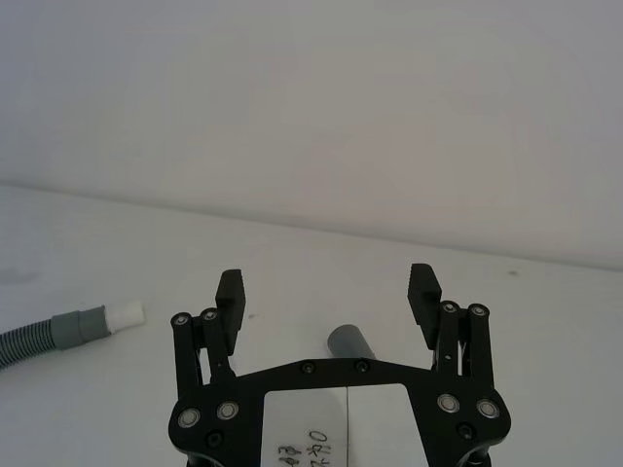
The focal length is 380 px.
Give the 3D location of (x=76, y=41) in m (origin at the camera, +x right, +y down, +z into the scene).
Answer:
(-0.254, -0.206, 0.405)

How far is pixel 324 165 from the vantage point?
0.424 meters

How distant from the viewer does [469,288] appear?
1.218 ft

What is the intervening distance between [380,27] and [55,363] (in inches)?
14.91

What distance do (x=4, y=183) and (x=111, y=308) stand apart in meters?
0.386

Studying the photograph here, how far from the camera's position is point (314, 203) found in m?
0.452

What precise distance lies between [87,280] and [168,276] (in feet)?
0.244

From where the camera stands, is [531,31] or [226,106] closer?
[531,31]

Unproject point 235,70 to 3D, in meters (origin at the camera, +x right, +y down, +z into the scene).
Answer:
(-0.080, -0.167, 0.390)

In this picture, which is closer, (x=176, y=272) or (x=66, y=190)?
(x=176, y=272)

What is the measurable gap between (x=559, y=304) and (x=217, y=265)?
0.330 meters

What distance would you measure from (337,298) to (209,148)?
0.766ft

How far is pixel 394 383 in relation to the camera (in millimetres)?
115

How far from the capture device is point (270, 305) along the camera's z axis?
1.117 feet

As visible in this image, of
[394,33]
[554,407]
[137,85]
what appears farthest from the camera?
[137,85]

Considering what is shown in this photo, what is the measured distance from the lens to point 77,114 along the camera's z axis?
45.5cm

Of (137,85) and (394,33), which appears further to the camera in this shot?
(137,85)

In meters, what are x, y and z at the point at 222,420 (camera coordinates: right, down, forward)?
(-0.025, 0.052, 0.105)

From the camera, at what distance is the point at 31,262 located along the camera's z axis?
0.375 m

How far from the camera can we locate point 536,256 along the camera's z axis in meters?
0.421

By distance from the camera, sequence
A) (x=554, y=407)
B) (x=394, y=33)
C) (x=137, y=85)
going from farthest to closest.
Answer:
(x=137, y=85) → (x=394, y=33) → (x=554, y=407)

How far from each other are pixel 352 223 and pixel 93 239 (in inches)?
11.37

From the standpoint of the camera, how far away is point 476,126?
36.7cm
